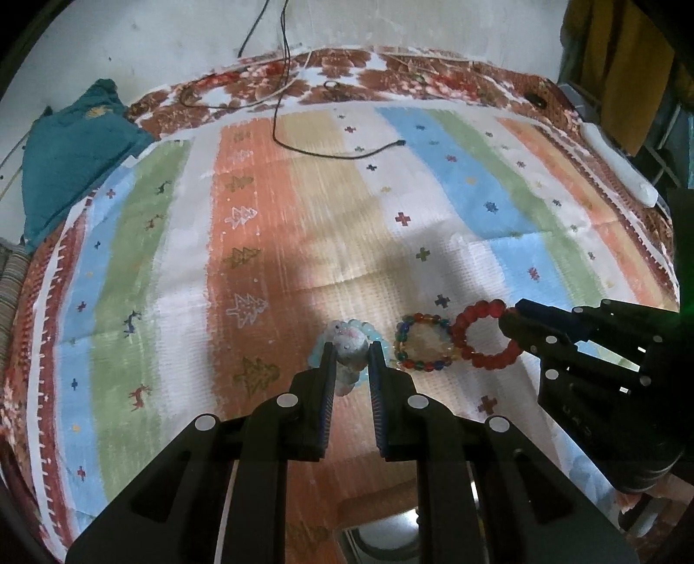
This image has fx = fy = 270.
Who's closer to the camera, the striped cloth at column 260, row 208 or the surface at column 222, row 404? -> the surface at column 222, row 404
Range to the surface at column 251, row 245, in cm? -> 27.9 cm
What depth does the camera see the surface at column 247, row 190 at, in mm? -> 323 mm
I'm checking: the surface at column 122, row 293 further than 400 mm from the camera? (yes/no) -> no
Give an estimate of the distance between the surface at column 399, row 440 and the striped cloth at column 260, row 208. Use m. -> 0.308 m
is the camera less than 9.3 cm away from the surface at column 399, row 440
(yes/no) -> yes
